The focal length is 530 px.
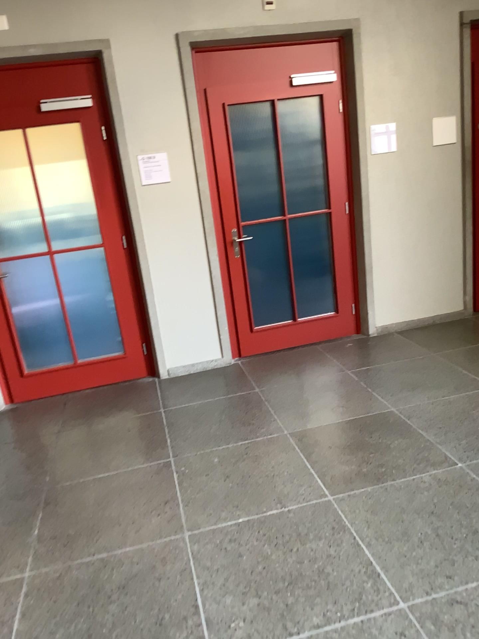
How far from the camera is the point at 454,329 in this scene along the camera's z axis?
14.7ft

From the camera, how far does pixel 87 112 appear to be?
3.75 meters

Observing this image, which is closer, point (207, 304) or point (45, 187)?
point (45, 187)

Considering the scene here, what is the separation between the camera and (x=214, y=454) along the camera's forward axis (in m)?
3.01

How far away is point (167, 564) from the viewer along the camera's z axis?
2207 millimetres

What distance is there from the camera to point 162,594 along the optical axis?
2055mm

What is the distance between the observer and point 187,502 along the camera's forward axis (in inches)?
103

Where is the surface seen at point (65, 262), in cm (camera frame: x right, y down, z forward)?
(-131, -41, 395)

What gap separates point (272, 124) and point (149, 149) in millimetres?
961

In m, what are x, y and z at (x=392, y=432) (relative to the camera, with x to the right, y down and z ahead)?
(0.86, 0.65, 3.01)

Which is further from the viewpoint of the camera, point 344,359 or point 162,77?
point 344,359

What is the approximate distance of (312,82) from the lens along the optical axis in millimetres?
4051

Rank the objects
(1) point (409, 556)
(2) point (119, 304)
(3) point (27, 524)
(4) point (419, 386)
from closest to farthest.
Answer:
(1) point (409, 556) → (3) point (27, 524) → (4) point (419, 386) → (2) point (119, 304)

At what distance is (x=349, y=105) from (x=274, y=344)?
6.54 ft

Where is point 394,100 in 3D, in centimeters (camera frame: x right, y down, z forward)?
(121, -171, 418)

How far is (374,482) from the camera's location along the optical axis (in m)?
2.58

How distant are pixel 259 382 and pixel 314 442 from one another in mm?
998

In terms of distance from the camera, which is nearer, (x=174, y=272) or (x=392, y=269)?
(x=174, y=272)

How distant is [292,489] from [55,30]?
3.25 metres

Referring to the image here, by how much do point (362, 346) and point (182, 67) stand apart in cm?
254

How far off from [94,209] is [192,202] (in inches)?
28.2

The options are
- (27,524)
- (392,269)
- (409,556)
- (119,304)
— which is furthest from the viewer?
(392,269)

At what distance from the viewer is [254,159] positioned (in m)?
4.11
